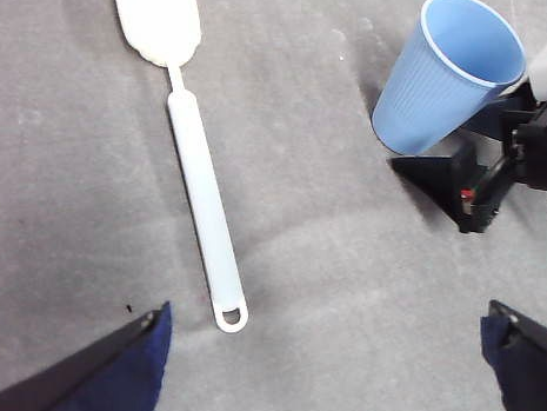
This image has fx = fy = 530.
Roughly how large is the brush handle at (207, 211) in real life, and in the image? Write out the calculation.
Actual size: about 16.8 cm
Endpoints: (179, 89), (235, 331)
Size in pixels = sqrt((235 - 179)^2 + (331 - 89)^2) = 248 px
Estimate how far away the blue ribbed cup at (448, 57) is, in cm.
38.9
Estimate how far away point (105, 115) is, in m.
0.362
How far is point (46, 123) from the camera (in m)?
0.344
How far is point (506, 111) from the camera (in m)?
0.379
